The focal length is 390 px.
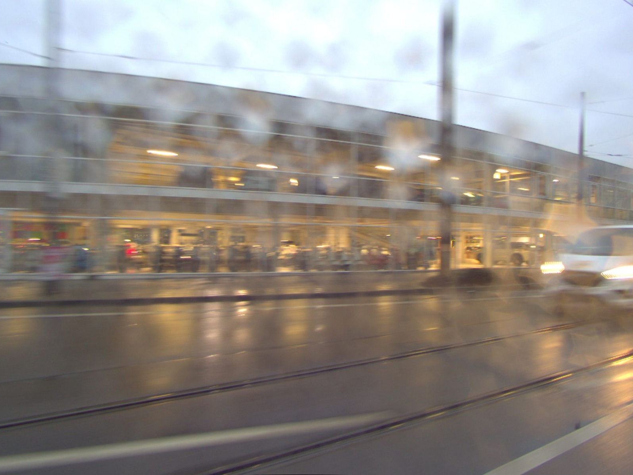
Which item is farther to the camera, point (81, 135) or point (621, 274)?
point (81, 135)

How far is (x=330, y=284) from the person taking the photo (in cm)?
1248

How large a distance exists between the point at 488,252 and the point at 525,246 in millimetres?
2371

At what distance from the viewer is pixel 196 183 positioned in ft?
48.1

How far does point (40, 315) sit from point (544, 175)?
25794 millimetres

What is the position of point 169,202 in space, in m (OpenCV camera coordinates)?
(-5.93, -1.34, 15.42)

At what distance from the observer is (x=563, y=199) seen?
25590 mm

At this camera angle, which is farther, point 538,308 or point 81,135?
point 81,135

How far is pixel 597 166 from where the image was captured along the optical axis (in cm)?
2796

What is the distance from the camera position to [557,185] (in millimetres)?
31756

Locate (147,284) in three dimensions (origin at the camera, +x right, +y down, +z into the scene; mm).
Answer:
(-6144, 1629, 13863)

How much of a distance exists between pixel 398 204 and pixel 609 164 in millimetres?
20723

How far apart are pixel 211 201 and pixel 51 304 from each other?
7.16 metres

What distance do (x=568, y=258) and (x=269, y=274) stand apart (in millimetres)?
9745

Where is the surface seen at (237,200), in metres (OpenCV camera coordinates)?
(-3.29, -1.49, 16.08)

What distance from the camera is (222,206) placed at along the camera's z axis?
1607 centimetres

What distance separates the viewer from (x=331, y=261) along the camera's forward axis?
17981mm

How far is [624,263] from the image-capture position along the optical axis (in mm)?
8757

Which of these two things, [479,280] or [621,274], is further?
[479,280]

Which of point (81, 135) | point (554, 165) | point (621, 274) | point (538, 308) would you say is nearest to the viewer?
point (621, 274)

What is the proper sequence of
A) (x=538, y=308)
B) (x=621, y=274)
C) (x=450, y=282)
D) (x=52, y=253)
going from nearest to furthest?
(x=621, y=274) → (x=538, y=308) → (x=52, y=253) → (x=450, y=282)

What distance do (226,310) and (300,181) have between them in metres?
6.43

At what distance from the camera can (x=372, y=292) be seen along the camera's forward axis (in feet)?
39.4
